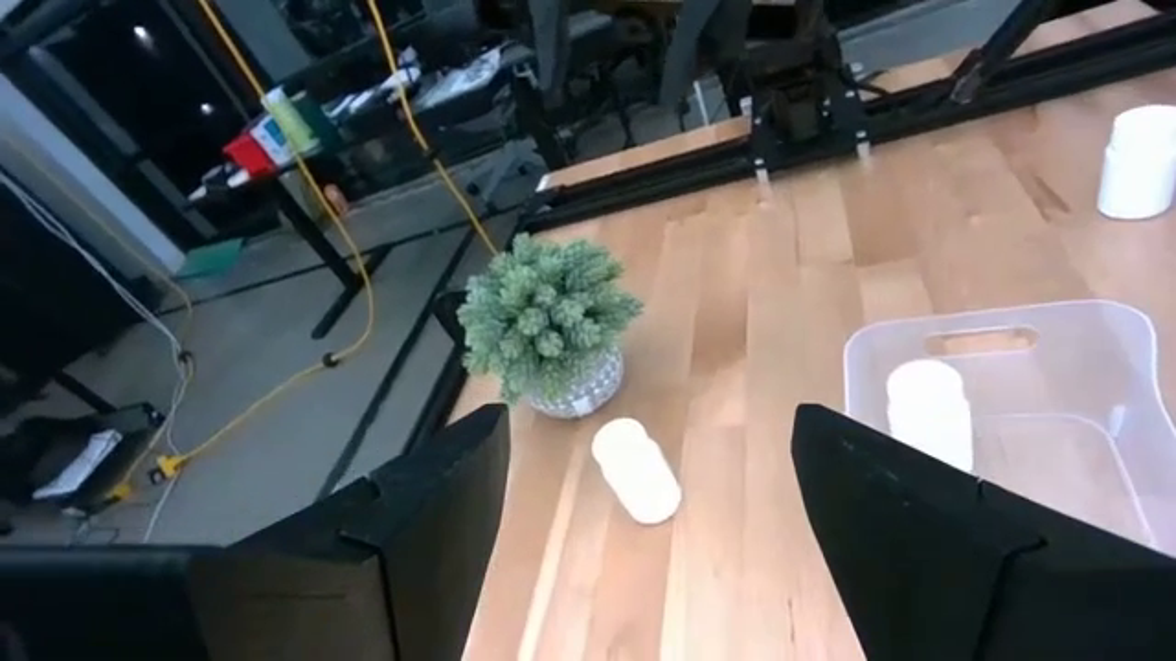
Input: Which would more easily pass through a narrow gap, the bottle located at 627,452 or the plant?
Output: the bottle
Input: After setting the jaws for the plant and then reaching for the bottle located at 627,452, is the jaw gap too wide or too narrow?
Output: too wide
